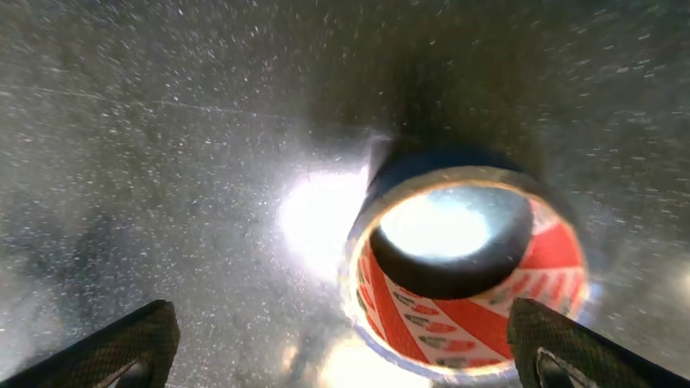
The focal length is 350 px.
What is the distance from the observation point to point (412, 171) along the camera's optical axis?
0.167m

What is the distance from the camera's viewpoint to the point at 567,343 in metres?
0.075

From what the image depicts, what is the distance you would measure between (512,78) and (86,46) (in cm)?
21.0

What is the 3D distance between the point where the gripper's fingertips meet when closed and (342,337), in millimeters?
116

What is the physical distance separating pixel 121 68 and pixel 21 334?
0.226 meters

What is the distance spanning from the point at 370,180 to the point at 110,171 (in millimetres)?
151

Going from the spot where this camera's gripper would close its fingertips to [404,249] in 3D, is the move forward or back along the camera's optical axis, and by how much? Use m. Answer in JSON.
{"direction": "forward", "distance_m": 0.079}

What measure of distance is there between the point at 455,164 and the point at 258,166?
3.85 inches

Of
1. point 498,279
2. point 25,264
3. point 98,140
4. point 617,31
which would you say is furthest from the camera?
point 25,264

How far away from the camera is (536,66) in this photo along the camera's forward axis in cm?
14.3

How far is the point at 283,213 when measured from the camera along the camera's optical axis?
188 millimetres

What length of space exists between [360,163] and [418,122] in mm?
33

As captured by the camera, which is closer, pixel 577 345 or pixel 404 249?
pixel 577 345

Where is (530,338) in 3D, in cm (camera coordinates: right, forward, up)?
(4.7, 8.7, -3.5)

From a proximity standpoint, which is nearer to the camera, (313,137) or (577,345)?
(577,345)

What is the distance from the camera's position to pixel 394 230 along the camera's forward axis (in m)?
0.176

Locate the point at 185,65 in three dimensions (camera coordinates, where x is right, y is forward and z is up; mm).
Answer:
(-78, 175, 66)

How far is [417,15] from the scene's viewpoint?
0.147 metres

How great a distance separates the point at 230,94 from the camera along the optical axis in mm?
174

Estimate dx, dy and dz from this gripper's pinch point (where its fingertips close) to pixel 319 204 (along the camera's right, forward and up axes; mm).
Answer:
(-12, 82, 27)

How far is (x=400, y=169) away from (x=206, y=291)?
0.458ft

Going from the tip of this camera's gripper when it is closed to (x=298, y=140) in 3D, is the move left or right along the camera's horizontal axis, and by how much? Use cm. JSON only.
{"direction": "left", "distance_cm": 2.2}

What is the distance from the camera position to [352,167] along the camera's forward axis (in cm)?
17.2

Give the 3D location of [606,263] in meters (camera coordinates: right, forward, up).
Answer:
(0.121, 0.161, -0.030)

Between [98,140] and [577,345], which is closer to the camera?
[577,345]

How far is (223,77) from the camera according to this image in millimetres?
173

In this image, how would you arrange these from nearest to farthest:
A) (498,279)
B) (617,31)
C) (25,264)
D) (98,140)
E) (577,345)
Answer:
1. (577,345)
2. (617,31)
3. (498,279)
4. (98,140)
5. (25,264)
